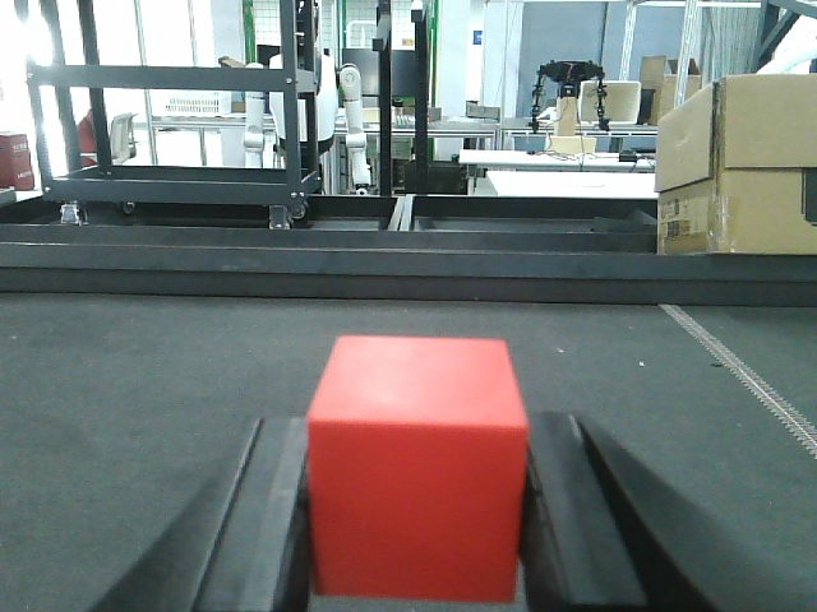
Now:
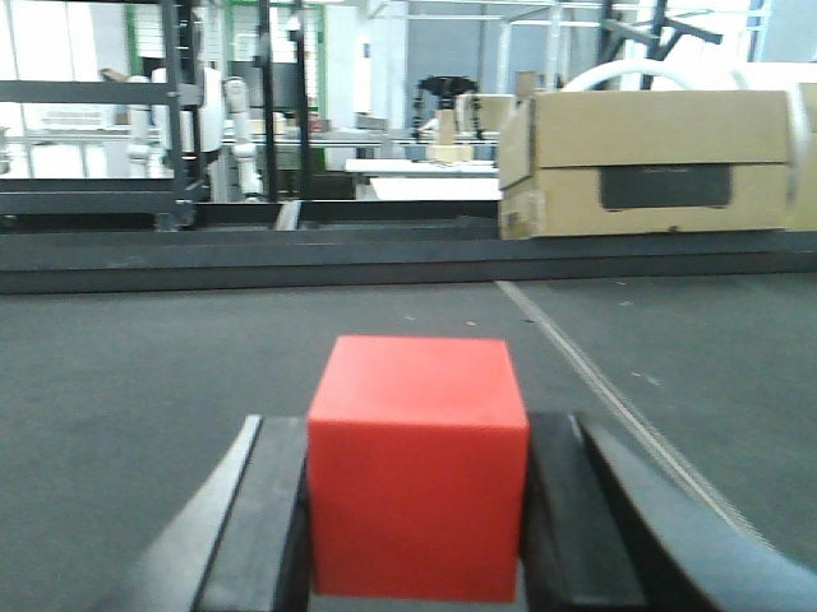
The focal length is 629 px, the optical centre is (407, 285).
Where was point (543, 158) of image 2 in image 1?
[729, 156]
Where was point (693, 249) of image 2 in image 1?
out of view
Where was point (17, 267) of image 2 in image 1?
[128, 265]
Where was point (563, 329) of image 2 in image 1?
[764, 378]
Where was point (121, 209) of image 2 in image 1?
[235, 201]
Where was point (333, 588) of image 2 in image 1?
on the gripper
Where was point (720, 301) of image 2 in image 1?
out of view
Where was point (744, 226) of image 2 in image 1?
out of view
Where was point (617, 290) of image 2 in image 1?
out of view
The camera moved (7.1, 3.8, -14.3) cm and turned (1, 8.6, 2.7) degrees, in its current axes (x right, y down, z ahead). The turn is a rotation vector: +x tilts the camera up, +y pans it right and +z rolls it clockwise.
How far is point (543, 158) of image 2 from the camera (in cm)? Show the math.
In image 1: (729, 156)
Lens distortion: small
With the camera's turn undone = (729, 156) rotated by (-1, -8.6, -2.7) degrees = (611, 163)
Parallax in x = 611 − 543 = 68 px
Pixels from centre = 611 − 407 = 204 px
Depth = (focal length × move right − pixels from centre × move ahead) ÷ parallax = (629 × 7.1 − 204 × (-14.3)) ÷ 68 = (4465.9 − (-2917.2)) ÷ 68 = 7383.1 ÷ 68 = 108.6 cm
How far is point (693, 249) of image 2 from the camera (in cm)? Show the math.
In image 1: out of view, so can't triangulate
Depth ≈ 115.3 cm
